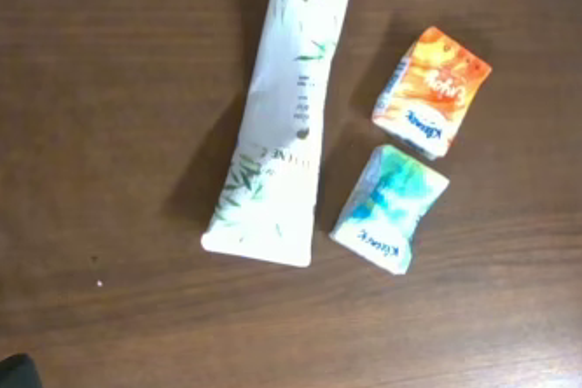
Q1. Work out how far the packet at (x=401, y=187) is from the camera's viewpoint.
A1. about 366 millimeters

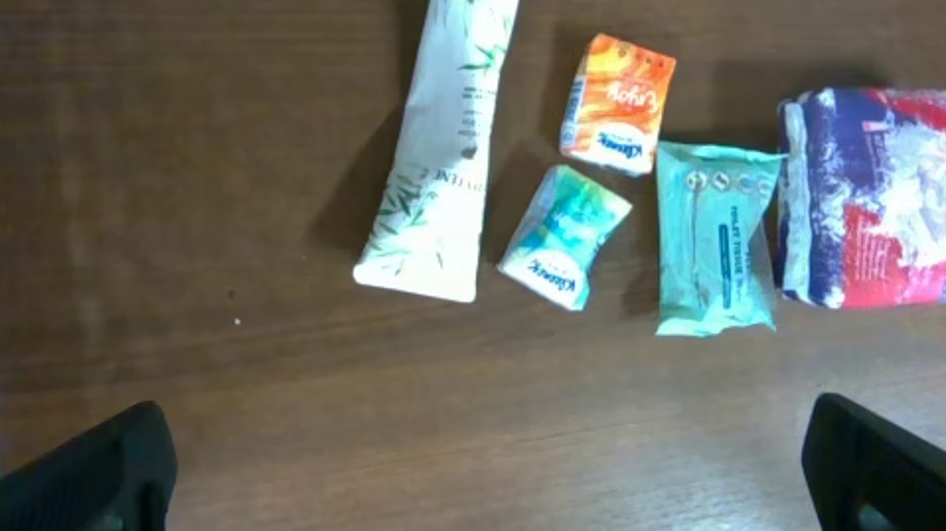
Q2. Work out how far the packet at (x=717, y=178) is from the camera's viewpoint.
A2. about 386 millimeters

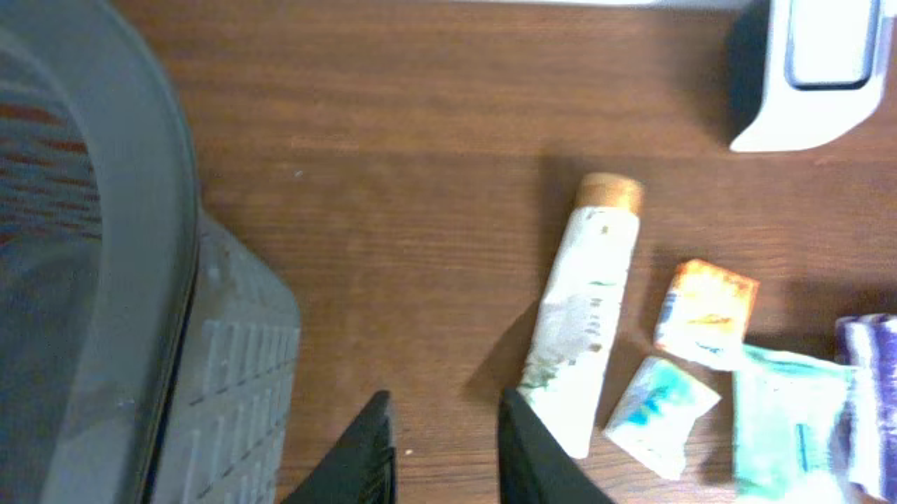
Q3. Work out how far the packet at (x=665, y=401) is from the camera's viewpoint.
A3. about 329 millimeters

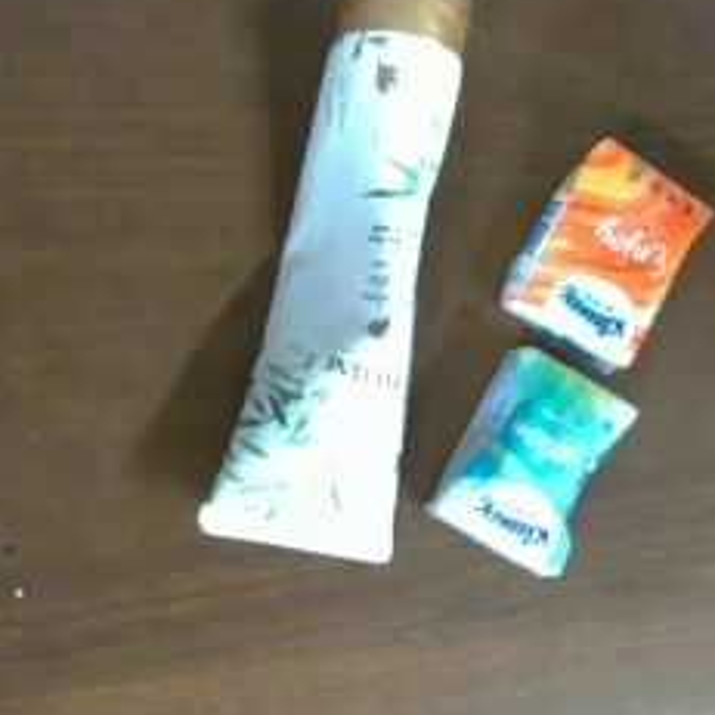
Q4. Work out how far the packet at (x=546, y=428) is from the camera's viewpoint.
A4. about 365 millimeters

